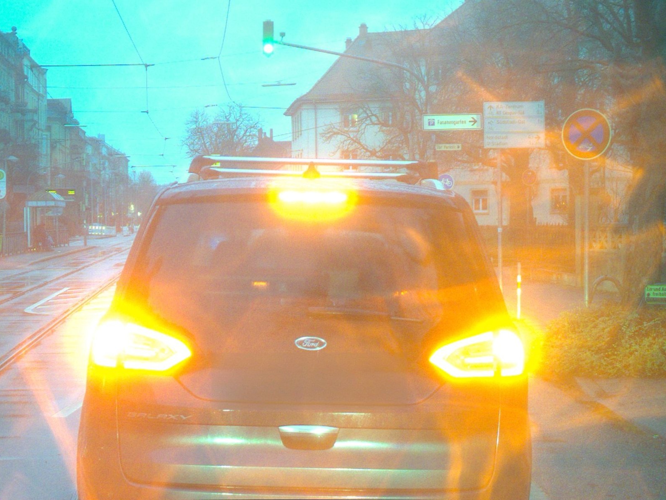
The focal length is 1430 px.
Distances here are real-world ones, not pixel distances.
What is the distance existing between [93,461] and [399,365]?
117cm

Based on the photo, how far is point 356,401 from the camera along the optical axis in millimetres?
5138

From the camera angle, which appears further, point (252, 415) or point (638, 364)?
point (638, 364)

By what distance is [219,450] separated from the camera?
5091mm

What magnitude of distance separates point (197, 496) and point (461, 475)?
957mm

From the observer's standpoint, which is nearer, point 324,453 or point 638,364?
point 324,453

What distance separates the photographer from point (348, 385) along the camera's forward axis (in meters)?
5.18

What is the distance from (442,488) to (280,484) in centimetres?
58

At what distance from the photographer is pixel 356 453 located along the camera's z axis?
16.7 ft

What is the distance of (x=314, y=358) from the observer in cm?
516

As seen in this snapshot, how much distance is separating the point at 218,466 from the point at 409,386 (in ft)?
2.44

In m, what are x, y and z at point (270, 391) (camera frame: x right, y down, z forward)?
(-0.23, 0.51, 5.16)

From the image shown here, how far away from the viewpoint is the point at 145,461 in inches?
204

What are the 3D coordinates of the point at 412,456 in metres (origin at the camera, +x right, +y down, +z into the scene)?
(0.29, 0.74, 5.18)

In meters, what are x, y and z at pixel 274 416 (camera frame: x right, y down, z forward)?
(-0.21, 0.60, 5.16)

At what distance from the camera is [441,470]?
16.8 feet

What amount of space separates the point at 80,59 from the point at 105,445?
42943 mm

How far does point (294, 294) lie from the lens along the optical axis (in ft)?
17.0

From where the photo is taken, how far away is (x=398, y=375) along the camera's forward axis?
5.16 m

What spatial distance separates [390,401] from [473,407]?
34 centimetres

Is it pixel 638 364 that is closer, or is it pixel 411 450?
pixel 411 450
